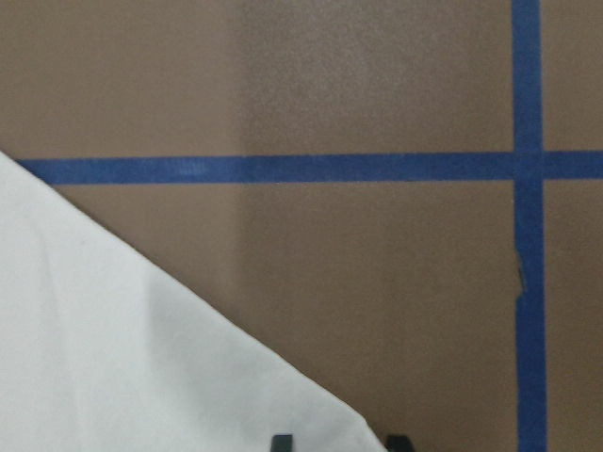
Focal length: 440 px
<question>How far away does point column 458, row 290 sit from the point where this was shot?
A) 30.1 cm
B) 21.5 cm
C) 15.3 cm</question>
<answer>C</answer>
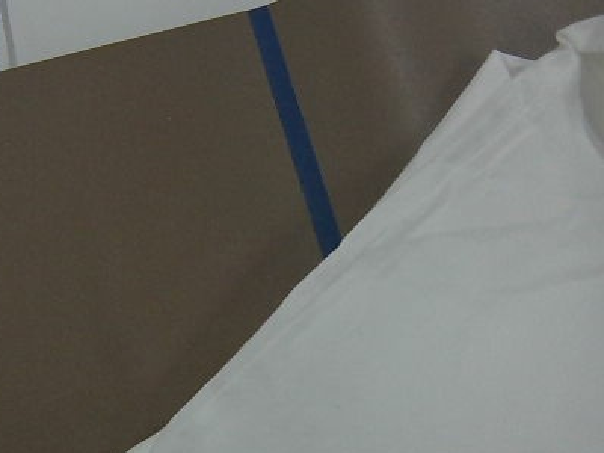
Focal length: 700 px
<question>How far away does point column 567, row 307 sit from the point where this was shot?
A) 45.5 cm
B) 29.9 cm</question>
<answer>B</answer>
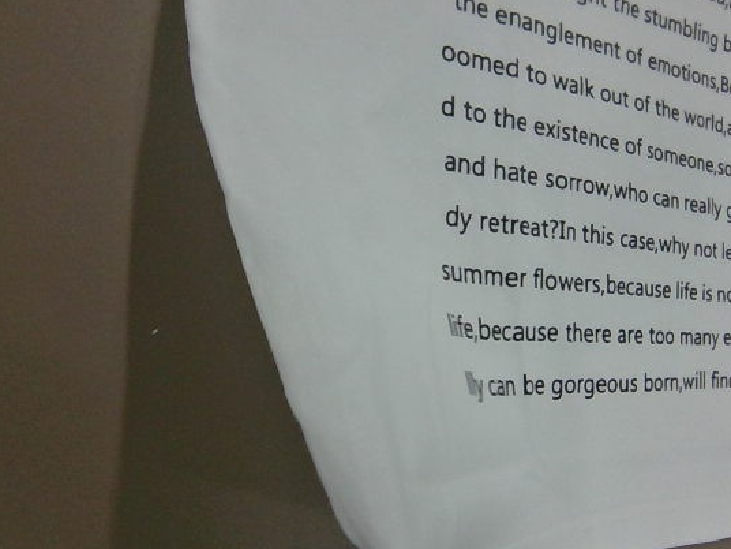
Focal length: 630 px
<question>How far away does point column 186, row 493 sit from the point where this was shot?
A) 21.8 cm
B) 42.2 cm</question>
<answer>A</answer>
